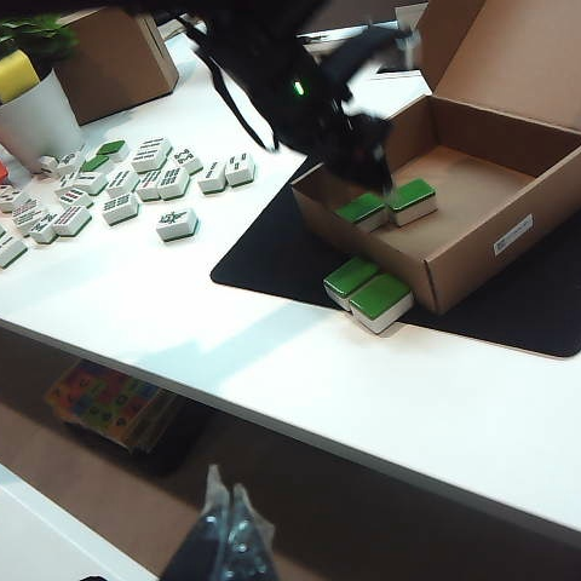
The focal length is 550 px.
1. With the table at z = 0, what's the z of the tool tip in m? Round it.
0.27
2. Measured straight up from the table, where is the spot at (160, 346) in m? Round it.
0.00
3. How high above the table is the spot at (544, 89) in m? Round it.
0.07
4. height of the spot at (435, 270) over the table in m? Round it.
0.05
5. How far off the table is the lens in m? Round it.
0.35
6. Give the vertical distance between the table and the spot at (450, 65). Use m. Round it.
0.07
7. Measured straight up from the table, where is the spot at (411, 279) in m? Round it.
0.03
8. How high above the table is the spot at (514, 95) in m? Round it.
0.06
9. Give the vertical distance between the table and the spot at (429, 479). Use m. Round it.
0.00
